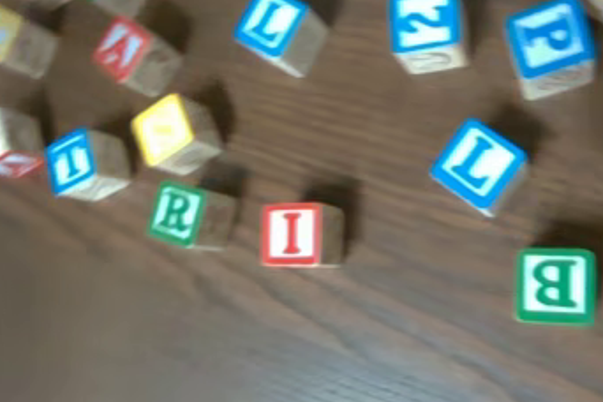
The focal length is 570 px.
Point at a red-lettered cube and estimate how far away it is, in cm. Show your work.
Location: (304, 226)
Edge pixels: (263, 235), (342, 235)
Size in pixels = 342 - 263 = 79 px
Physical size ≈ 3.9 cm
Depth = focal length · physical size / size in pixels = 570 · 3.9 / 79 = 28.1 cm
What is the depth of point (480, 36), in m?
0.279
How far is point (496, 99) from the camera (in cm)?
27.5
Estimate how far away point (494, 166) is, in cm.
24.3
